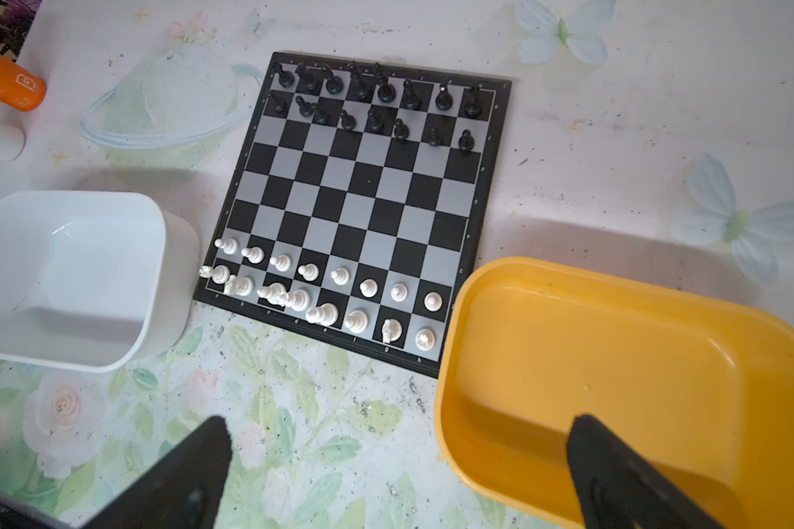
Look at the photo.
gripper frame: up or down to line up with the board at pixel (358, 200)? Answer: down
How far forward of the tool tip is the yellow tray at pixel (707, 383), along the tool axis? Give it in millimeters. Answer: approximately 142 mm
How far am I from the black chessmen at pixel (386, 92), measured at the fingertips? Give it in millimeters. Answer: approximately 338 mm
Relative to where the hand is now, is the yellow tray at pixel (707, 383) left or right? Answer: right
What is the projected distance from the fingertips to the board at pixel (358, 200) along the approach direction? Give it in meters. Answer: approximately 0.278 m
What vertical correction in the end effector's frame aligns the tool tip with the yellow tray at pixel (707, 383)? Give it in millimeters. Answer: down: 144 mm
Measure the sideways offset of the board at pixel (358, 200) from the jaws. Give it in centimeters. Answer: left: 3.9 cm
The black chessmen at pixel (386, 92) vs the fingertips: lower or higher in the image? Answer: higher
